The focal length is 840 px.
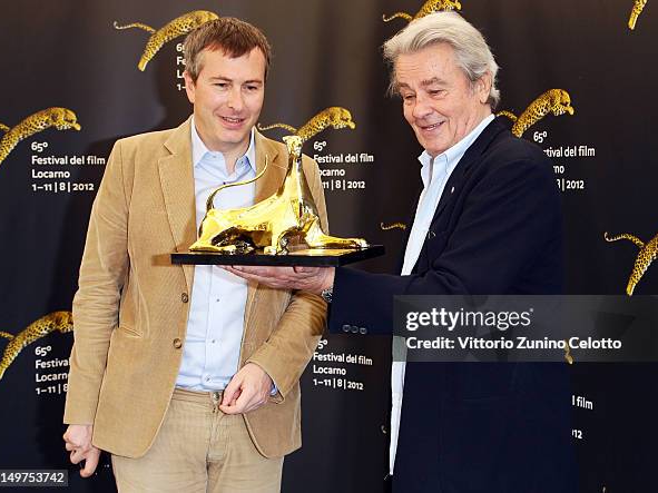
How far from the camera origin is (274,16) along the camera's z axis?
340 centimetres

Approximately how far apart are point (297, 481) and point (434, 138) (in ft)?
6.78

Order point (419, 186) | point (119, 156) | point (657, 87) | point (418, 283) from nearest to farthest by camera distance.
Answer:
1. point (418, 283)
2. point (119, 156)
3. point (657, 87)
4. point (419, 186)

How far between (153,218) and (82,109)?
5.09ft

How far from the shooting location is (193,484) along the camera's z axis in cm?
204

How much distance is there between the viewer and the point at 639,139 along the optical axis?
9.31ft

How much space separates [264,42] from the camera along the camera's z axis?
6.81 ft

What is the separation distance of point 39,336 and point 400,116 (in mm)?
1705

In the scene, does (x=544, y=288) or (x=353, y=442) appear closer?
(x=544, y=288)

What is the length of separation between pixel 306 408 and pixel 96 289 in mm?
1591

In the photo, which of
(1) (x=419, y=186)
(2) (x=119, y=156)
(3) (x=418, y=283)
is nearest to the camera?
(3) (x=418, y=283)

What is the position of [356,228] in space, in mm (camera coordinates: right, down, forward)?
(113, -72, 3410)

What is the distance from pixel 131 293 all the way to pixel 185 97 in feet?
4.98

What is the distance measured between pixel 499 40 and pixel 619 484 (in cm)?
165

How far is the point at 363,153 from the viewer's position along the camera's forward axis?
3.40 metres

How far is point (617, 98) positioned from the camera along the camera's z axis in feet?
9.45

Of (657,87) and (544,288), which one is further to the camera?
(657,87)

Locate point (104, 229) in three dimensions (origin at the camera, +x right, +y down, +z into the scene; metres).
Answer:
(-0.55, -0.04, 2.07)

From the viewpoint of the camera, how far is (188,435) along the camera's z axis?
202cm

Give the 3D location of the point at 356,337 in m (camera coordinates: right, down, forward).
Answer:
(0.11, 0.37, 3.44)

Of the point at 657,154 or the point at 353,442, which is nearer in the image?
the point at 657,154

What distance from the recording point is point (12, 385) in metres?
3.42

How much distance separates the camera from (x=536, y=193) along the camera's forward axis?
5.43 ft
